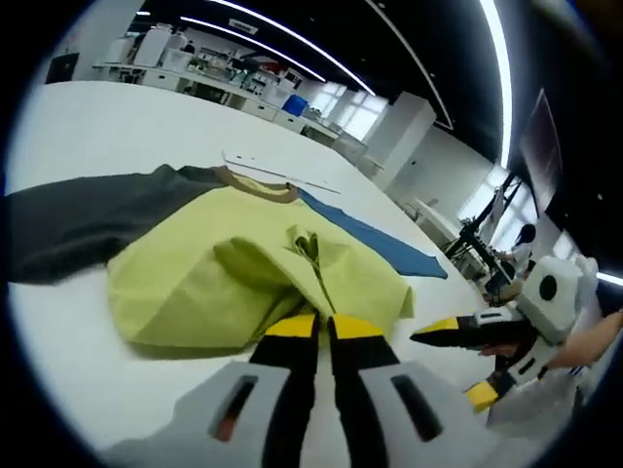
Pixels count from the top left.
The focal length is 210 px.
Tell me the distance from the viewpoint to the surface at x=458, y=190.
The surface at x=458, y=190 lies at roughly 414.1 cm from the camera.

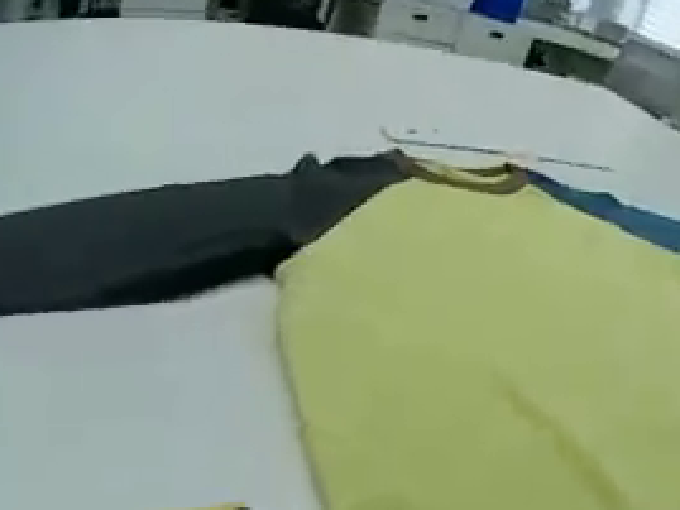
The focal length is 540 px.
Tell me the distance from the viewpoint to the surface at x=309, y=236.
The surface at x=309, y=236 lies at roughly 34.5 cm from the camera.

